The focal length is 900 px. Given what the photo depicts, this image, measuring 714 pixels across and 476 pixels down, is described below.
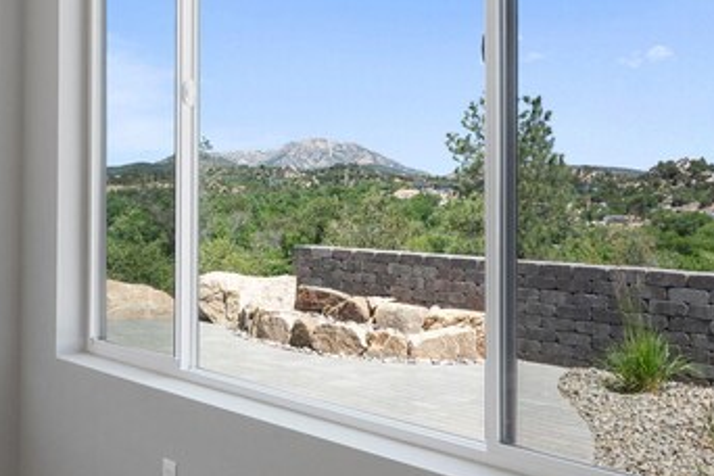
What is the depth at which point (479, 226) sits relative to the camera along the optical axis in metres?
2.00

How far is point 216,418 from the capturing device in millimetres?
2473

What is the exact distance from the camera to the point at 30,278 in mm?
3277

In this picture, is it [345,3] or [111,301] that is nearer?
[345,3]

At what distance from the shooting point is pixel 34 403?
3.27 meters

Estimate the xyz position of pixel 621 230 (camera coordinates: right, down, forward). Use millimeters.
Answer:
(502, -16, 1739)

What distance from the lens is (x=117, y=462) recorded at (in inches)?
113

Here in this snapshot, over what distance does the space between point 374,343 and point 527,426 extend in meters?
0.50

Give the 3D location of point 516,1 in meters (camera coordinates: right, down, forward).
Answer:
(0.33, -0.50, 1.87)

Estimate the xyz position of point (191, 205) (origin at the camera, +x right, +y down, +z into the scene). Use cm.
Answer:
(-52, -10, 282)

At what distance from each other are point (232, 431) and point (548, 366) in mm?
947

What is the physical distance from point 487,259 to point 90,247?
1.75m

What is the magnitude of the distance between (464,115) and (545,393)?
24.3 inches

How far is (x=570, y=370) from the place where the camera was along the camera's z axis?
5.95ft

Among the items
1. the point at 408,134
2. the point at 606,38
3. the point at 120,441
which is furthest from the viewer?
the point at 120,441

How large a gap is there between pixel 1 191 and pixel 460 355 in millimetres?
1992

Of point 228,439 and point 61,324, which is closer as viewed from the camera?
point 228,439

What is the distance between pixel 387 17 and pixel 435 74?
0.21m

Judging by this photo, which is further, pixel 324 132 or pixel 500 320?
pixel 324 132

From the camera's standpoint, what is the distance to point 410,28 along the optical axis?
2111 mm

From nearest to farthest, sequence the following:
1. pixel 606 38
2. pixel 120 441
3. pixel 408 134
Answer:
pixel 606 38, pixel 408 134, pixel 120 441

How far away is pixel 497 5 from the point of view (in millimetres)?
1891

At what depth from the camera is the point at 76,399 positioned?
3.05m
